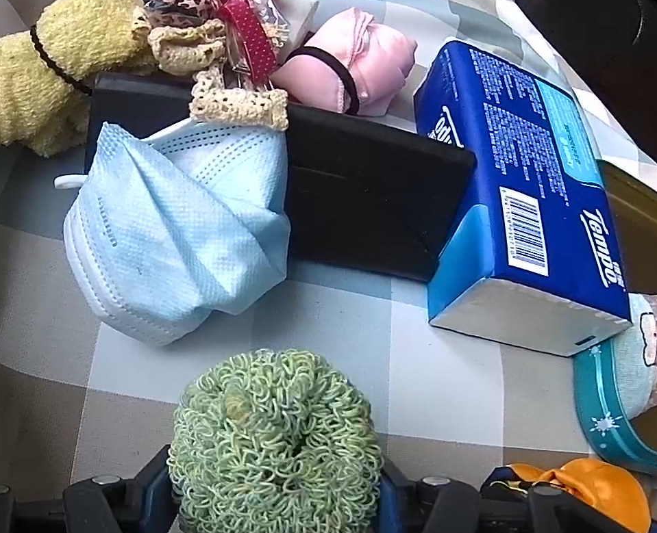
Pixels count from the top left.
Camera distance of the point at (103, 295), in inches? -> It's about 6.4 in away.
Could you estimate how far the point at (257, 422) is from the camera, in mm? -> 109 mm or so.
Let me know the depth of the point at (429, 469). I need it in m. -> 0.207 m or so.
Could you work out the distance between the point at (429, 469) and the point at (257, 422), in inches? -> They're about 5.0 in apart.
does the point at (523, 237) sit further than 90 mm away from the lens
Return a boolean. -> True
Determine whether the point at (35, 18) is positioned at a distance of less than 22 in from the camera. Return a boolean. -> True
